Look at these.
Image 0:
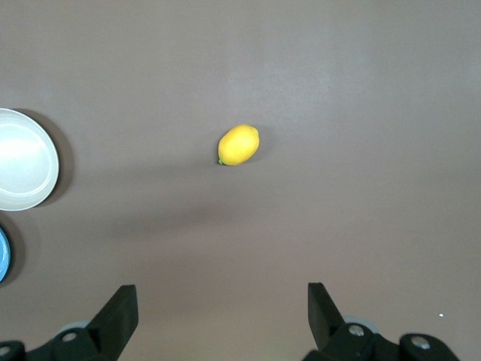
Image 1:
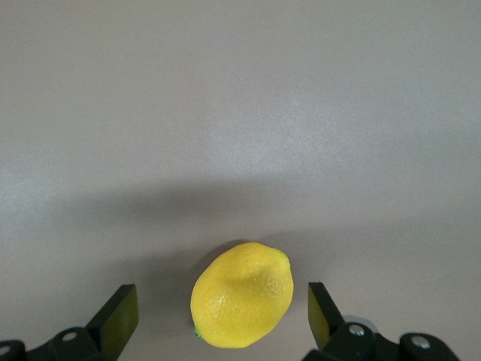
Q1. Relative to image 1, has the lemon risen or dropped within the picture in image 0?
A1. risen

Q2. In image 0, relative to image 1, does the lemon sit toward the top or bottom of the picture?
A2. top

